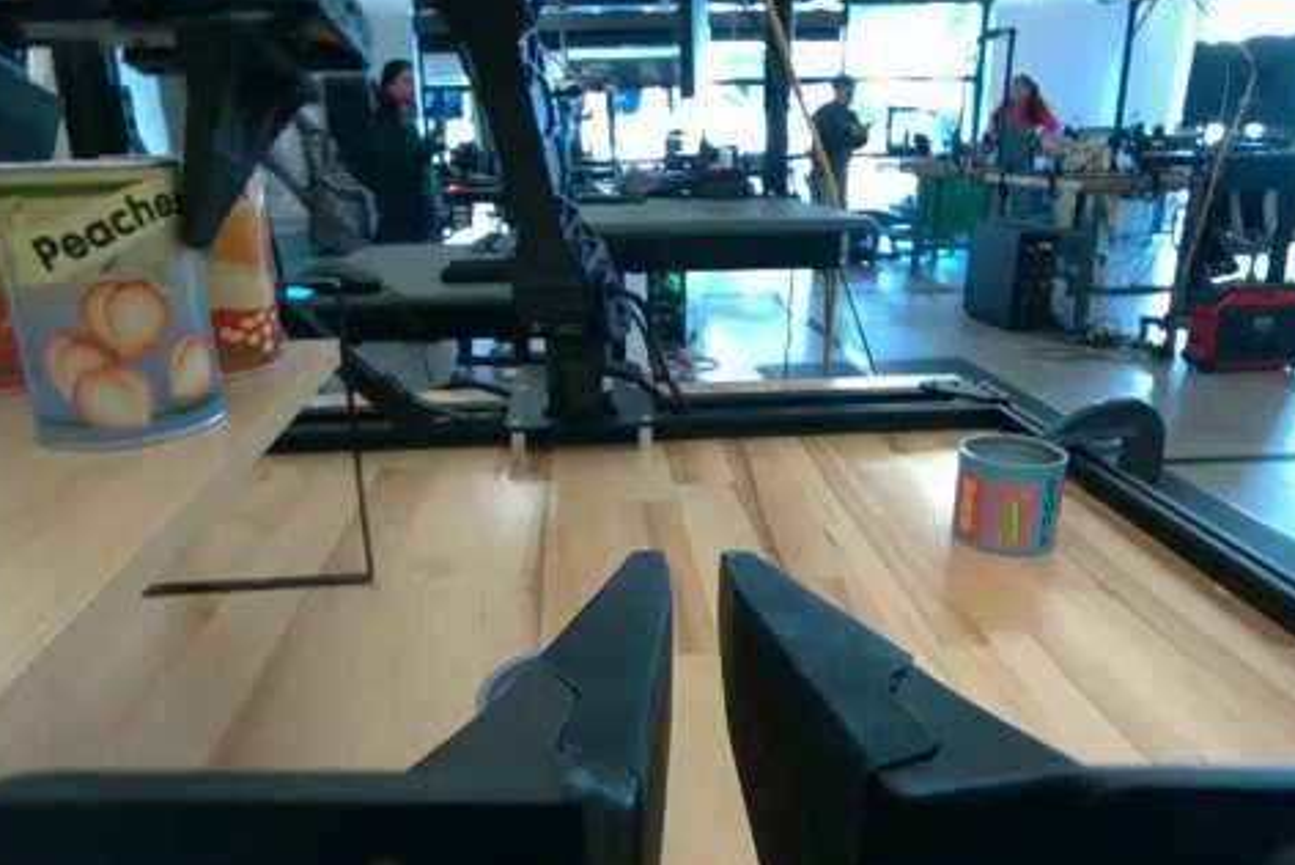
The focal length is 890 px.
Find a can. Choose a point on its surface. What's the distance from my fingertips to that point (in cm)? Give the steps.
Where the fingertips would meet: at (711, 579), depth ≈ 10.9 cm
Can: at (105, 278), depth ≈ 30.1 cm
Ahead = object depth - fingertip depth = 30.1 - 10.9 = 19.2 cm
Right of the fingertips ≈ -18.8 cm
Down from the fingertips ≈ -7.0 cm
Straight-line distance = sqrt(ahead^2 + right^2 + down^2) = sqrt(19.2^2 + (-18.8)^2 + (-7.0)^2) = 27.8 cm
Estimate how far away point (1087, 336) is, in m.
4.710
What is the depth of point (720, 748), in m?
0.382
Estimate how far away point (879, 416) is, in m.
0.791
